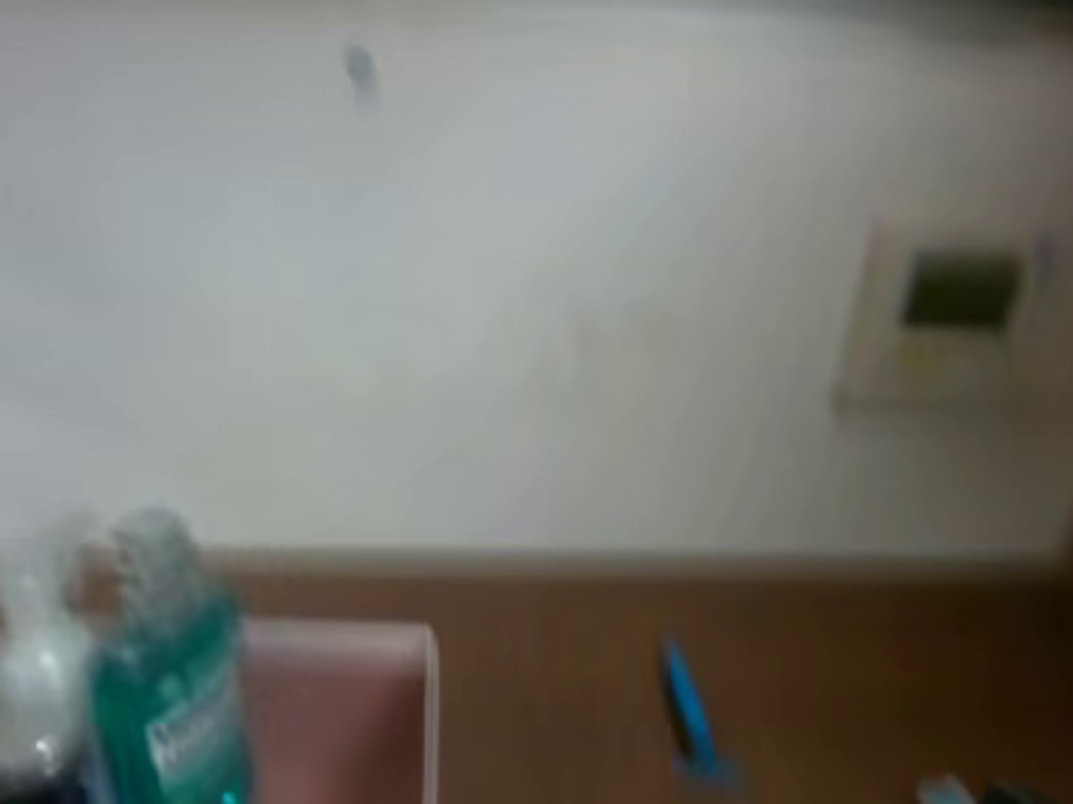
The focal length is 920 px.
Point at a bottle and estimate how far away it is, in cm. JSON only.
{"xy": [165, 689], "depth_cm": 37.9}
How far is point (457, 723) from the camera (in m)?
0.541
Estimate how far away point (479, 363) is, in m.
0.635
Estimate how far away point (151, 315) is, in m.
0.601
